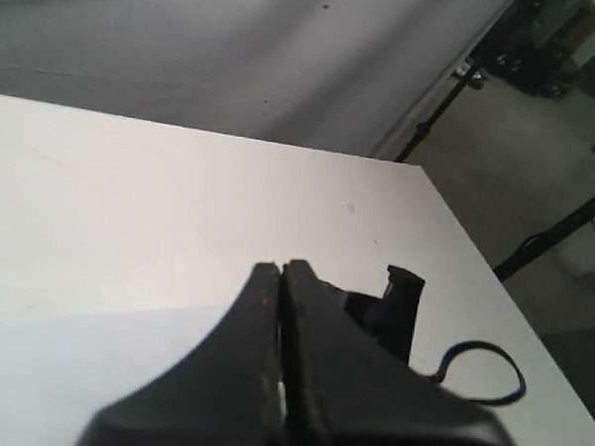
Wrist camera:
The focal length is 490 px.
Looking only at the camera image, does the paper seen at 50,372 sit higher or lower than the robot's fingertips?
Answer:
lower
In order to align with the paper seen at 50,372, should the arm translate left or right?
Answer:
left
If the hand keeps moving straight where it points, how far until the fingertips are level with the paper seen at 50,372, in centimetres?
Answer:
about 23.5 centimetres
